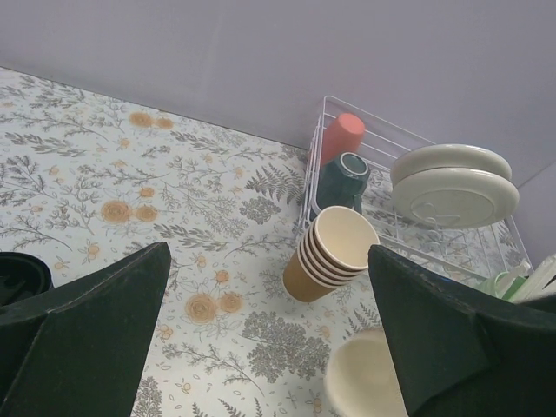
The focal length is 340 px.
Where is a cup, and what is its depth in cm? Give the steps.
Location: (342, 136)
Opposite edges: (321, 144), (364, 125)
Apparent size = √((364 - 321)² + (144 - 125)²) = 47 px
Actual size ≈ 8.1 cm
Depth = focal length · actual size / apparent size = 340 · 8.1 / 47 = 58.6 cm
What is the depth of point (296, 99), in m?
0.652
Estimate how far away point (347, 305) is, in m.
0.524
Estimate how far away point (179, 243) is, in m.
0.483
